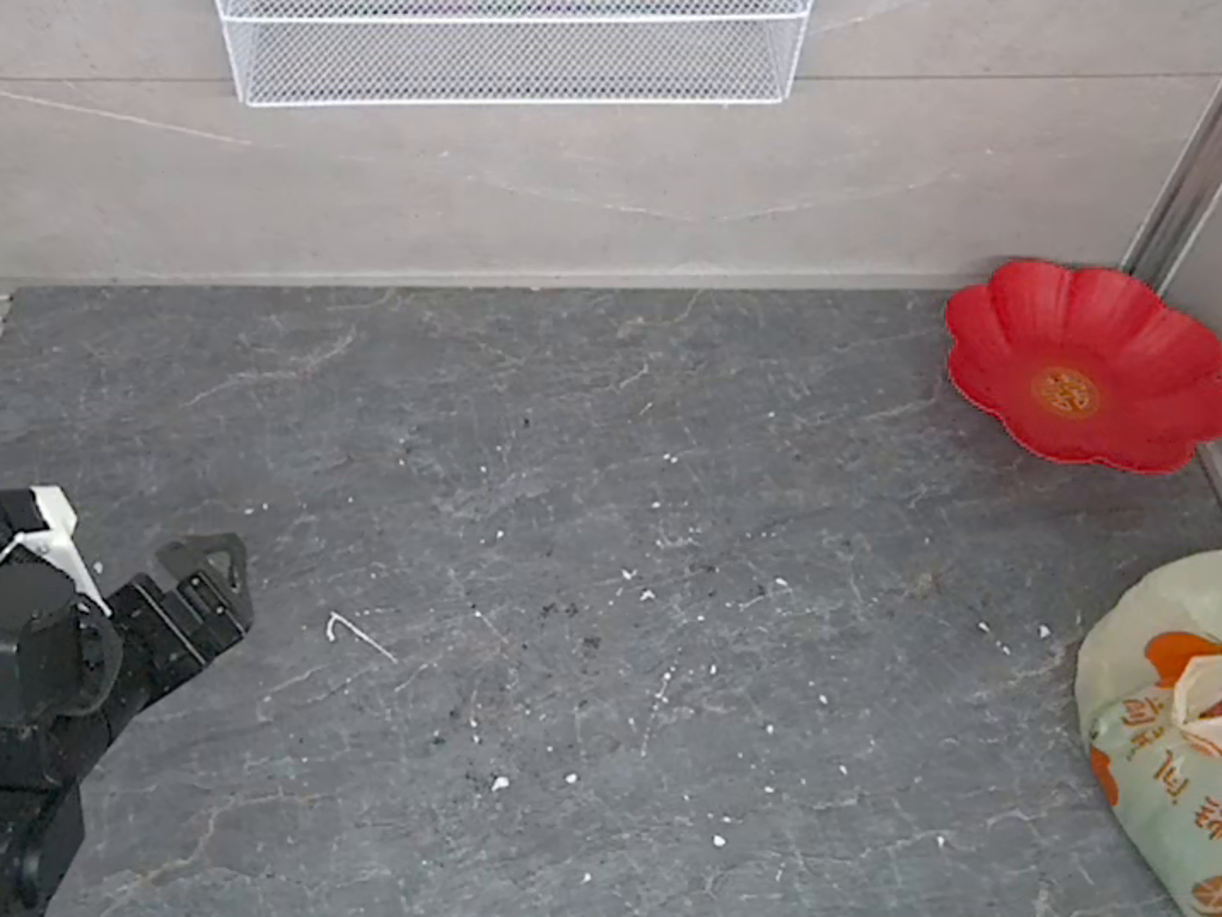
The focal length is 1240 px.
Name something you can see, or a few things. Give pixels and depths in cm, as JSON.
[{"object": "red flower-shaped plastic bowl", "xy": [1079, 364], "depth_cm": 116.8}, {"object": "white wire mesh basket", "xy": [589, 5], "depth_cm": 95.7}]
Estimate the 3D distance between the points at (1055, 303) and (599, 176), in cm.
45.4
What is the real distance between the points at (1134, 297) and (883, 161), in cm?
27.2
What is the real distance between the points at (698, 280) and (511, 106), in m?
0.286
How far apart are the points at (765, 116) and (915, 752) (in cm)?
55.8
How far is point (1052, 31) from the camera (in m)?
1.053
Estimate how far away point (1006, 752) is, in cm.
92.9
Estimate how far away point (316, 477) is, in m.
1.091
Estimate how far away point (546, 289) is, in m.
1.235
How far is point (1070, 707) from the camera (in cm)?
93.9
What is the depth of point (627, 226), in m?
1.216
